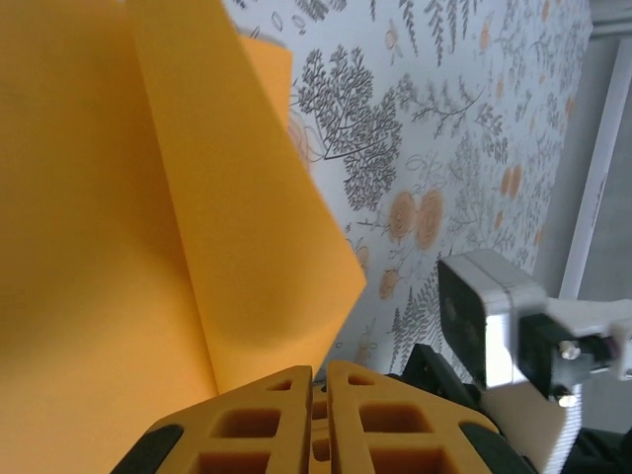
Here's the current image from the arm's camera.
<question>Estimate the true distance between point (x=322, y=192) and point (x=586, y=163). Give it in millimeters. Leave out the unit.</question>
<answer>698</answer>
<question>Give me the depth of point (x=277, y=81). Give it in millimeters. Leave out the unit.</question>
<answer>128</answer>
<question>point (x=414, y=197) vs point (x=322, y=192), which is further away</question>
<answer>point (x=414, y=197)</answer>
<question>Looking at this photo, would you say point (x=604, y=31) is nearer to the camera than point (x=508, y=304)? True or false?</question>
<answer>false</answer>
